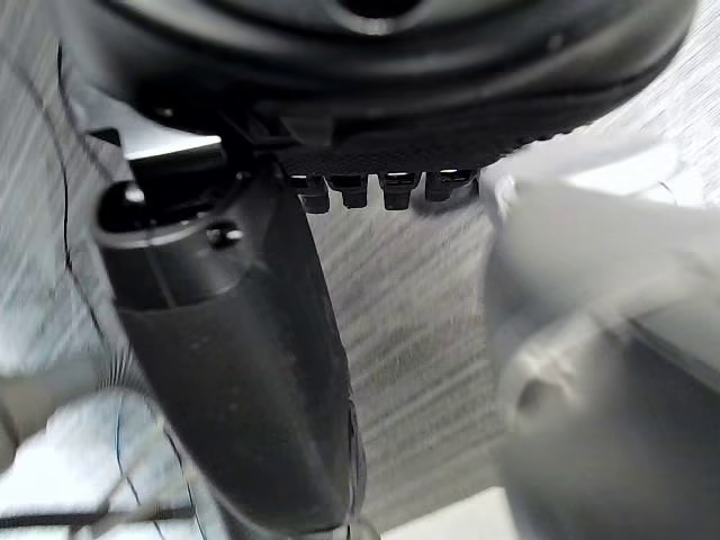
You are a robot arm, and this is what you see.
The estimated depth of the spot at pixel (297, 375) from the camera is 60 mm.
Comparing how far the spot at pixel (421, 304) and the spot at pixel (380, 452) are from the camera, the nearer is the spot at pixel (421, 304).
From where the picture was taken, the spot at pixel (30, 349) is about 929 mm away.
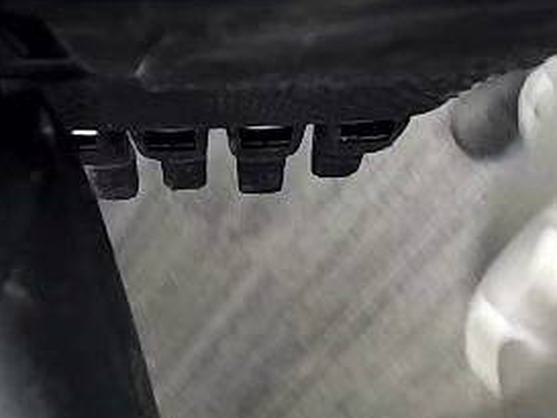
The estimated depth of the spot at pixel (231, 80) from the camera is 64 mm.
Comparing how far the spot at pixel (351, 215) and the spot at pixel (502, 11) are from the camera, the nearer is the spot at pixel (502, 11).
From where the picture was taken, the spot at pixel (223, 109) is about 85 mm away.
